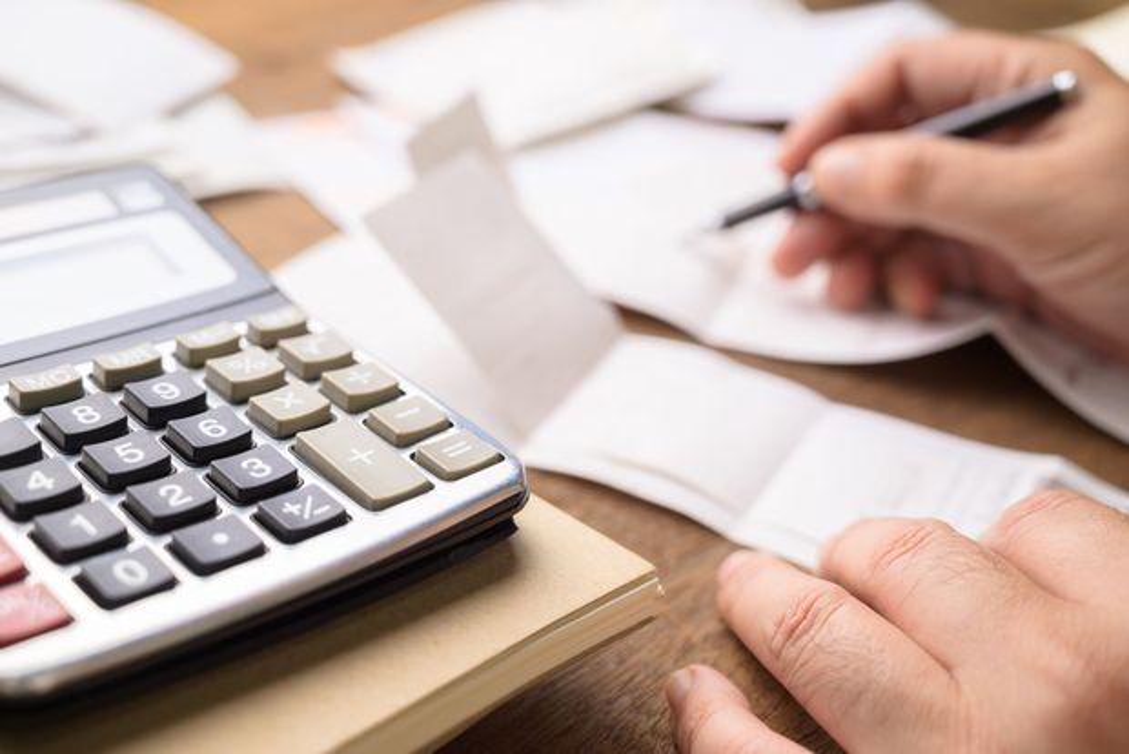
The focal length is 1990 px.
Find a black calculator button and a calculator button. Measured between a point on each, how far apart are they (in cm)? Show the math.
Black calculator button: pixel (124, 578), depth ~ 33.9 cm
Calculator button: pixel (361, 465), depth ~ 36.6 cm
Offset across the image ~ 4.2 cm
Depth offset = 36.6 - 33.9 = 2.7 cm
Total distance = sqrt(offset across the image**2 + depth offset**2) = sqrt(4.2**2 + 2.7**2) = 5.0 cm
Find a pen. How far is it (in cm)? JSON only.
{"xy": [933, 126], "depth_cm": 53.1}
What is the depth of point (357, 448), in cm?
37.0
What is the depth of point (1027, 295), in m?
0.513
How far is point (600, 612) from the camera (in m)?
0.367
